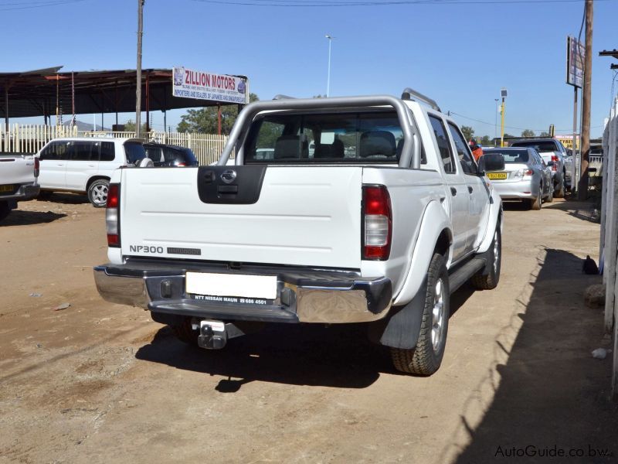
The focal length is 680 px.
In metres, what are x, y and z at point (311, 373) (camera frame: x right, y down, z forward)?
(0.02, 0.98, 4.71)

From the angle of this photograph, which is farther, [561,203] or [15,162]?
[561,203]

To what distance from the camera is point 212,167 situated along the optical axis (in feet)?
13.4

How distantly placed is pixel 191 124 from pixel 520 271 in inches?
2285

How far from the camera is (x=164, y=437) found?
362cm

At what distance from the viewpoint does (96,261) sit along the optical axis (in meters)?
9.20

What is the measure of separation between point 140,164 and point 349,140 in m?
1.73

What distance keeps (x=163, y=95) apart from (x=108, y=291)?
2951 cm

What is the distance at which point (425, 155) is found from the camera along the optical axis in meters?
5.18

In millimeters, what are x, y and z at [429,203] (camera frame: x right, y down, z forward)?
(793, -191, 4480)

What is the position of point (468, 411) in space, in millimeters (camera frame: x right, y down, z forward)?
(929, 1046, 3951)

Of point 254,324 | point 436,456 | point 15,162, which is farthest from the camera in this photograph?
point 15,162

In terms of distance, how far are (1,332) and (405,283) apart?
361cm

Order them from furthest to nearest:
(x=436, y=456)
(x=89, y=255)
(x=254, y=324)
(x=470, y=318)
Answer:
(x=89, y=255)
(x=470, y=318)
(x=254, y=324)
(x=436, y=456)

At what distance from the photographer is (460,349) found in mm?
5223

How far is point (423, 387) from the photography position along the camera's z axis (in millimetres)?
4391

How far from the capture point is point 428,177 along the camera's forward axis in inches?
182

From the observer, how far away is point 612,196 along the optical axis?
5.82 metres

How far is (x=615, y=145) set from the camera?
18.9 ft

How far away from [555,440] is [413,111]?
2.66 meters

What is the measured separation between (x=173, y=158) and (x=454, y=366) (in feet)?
44.5

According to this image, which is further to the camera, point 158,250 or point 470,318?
point 470,318

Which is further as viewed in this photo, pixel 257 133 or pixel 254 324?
pixel 257 133
